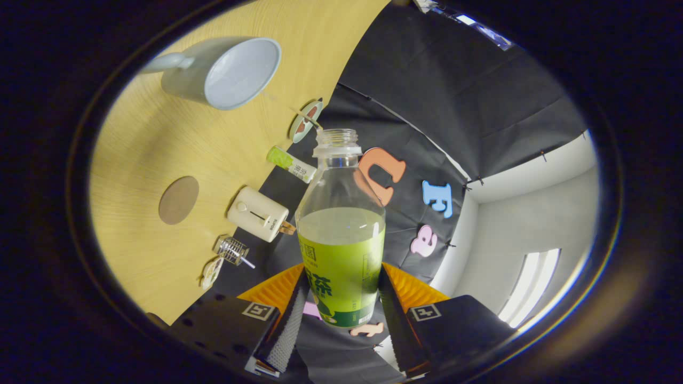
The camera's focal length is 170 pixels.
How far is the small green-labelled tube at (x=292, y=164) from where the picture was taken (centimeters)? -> 52.9 centimeters
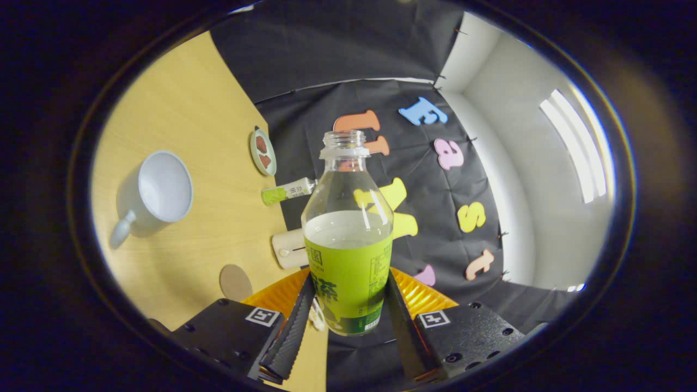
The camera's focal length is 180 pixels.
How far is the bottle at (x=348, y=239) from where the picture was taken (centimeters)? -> 9.4 centimeters
